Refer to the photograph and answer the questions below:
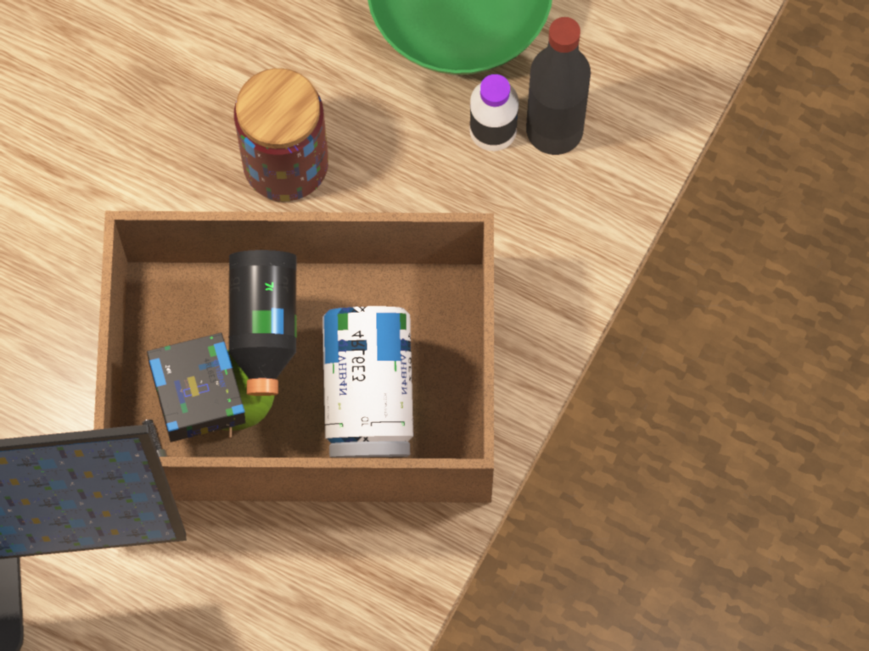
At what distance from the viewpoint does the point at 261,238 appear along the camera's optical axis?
259.6 cm

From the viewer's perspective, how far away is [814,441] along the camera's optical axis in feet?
10.97

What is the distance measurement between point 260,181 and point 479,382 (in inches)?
11.86

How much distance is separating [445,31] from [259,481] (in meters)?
0.55

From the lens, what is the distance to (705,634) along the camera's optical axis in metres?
3.26

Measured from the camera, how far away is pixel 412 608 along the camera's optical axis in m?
2.54

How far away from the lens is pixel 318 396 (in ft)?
8.57

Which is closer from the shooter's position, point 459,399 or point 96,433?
point 96,433

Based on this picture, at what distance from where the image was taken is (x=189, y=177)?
8.844ft

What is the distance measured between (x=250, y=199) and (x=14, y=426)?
0.34m

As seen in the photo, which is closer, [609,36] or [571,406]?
[609,36]

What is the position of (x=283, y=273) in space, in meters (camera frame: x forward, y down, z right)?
(2.512, -0.050, -0.145)

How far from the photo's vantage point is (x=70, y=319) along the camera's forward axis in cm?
264.4

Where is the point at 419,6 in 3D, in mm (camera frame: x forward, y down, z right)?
(2756, -337, -16)

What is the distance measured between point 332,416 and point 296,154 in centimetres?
26.6

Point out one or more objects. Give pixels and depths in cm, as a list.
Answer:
- bottle (262,315): 249.7 cm

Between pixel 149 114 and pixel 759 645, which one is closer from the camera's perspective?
pixel 149 114

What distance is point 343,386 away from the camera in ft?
8.21
